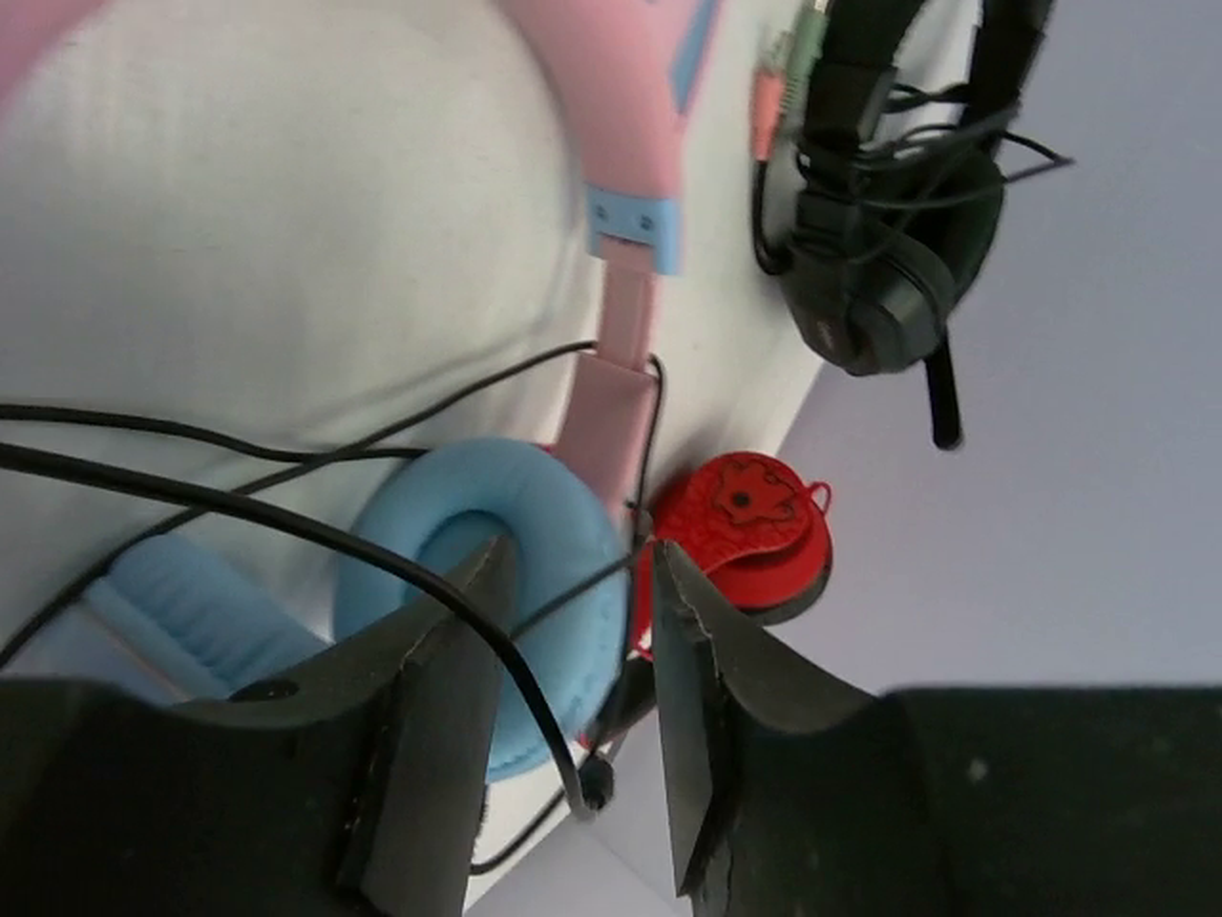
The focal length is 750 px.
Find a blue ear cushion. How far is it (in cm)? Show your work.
Position in the image: (188, 616)
Edges: (161, 671), (241, 576)
Apparent span = √((241 − 161)² + (671 − 576)²) = 124 px
Physical span ≈ 2.2 cm
Distance from the camera = focal length × physical span ÷ apparent span = 750 × 2.2 ÷ 124 = 13.3 cm
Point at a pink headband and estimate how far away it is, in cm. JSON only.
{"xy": [621, 58], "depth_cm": 15.7}
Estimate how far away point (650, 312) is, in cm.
21.0
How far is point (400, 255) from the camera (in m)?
0.170
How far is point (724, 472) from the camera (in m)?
0.370
